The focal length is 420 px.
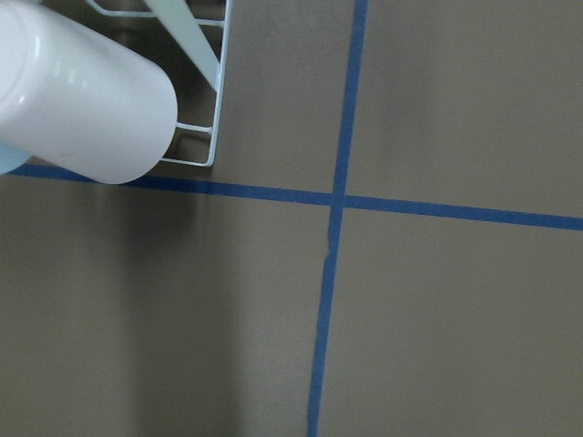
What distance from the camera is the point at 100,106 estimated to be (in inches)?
7.51

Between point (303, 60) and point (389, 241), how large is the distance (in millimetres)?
155

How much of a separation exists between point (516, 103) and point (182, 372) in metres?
0.338

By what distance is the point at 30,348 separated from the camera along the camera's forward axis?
13.28 inches

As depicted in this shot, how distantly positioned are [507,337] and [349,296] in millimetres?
133

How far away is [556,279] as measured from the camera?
0.336 metres

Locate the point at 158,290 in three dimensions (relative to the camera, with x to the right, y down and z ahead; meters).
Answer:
(-0.106, 0.059, 0.335)

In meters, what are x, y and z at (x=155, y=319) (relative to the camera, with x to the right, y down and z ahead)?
(-0.110, 0.081, 0.336)

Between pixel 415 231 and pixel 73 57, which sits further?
pixel 415 231

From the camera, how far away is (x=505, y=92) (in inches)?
12.77

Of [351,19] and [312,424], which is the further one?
[312,424]

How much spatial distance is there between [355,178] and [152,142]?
162 millimetres

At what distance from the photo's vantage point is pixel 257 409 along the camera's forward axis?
0.343m

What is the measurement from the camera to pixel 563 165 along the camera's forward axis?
329 mm

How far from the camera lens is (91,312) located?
336 mm

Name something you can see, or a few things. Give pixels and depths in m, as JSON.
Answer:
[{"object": "cream cup", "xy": [77, 101], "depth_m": 0.180}]

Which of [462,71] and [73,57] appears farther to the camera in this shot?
[462,71]

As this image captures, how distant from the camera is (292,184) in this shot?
32.8 cm
